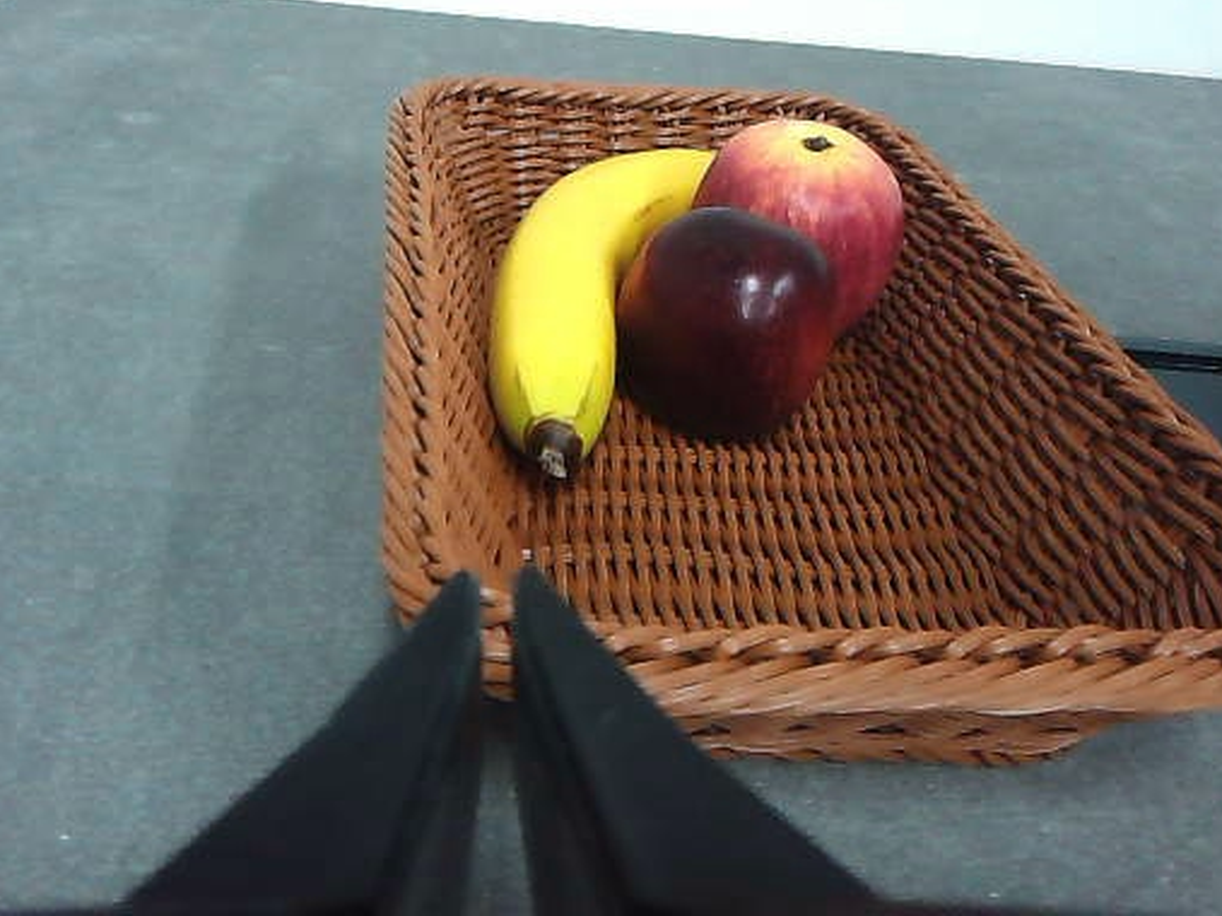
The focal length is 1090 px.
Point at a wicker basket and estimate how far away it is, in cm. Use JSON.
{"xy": [979, 560], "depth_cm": 30.0}
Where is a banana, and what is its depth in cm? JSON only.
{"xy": [572, 247], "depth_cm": 34.3}
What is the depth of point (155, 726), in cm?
24.6
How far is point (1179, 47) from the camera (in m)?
0.75
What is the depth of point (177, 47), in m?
0.63
